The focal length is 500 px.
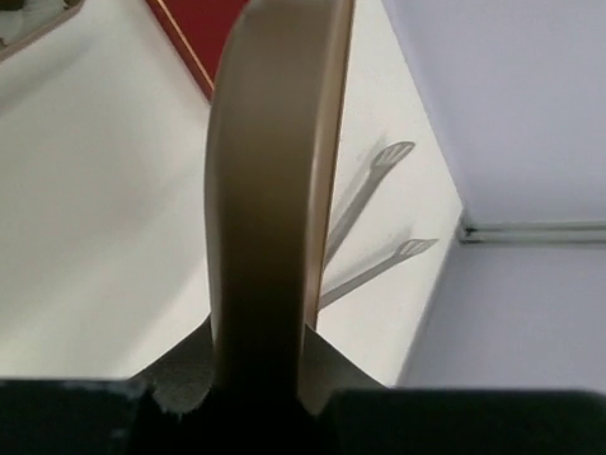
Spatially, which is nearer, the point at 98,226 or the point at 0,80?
the point at 0,80

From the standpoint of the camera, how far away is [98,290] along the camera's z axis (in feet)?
1.06

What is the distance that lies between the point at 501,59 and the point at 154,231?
0.51 m

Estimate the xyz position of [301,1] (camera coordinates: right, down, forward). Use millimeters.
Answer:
(0, -29, 65)

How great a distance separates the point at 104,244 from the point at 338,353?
27.1cm

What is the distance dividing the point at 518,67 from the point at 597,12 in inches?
3.98

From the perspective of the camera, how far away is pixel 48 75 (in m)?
0.30

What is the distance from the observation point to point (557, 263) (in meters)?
0.78

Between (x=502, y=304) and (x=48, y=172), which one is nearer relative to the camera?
(x=48, y=172)

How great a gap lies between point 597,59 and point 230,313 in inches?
26.67

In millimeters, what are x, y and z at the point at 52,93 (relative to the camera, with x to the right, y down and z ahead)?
(-157, -84, 301)

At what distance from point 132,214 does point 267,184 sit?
12.10 inches

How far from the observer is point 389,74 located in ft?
2.09

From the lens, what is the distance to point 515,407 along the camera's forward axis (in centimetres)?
3.4

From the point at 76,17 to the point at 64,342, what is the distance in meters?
0.21

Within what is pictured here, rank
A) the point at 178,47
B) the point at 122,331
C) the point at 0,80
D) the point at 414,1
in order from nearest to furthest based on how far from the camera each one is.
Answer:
the point at 0,80, the point at 122,331, the point at 178,47, the point at 414,1

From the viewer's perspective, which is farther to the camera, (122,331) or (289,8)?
(122,331)

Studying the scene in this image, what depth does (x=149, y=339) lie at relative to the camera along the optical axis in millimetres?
352

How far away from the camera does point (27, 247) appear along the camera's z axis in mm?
286

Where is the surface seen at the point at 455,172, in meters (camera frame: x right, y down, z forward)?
(0.239, -0.087, 0.805)

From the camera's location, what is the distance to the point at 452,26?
2.117 ft

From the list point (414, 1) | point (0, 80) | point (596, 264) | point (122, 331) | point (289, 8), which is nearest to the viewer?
point (289, 8)

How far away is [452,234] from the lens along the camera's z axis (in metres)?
0.78
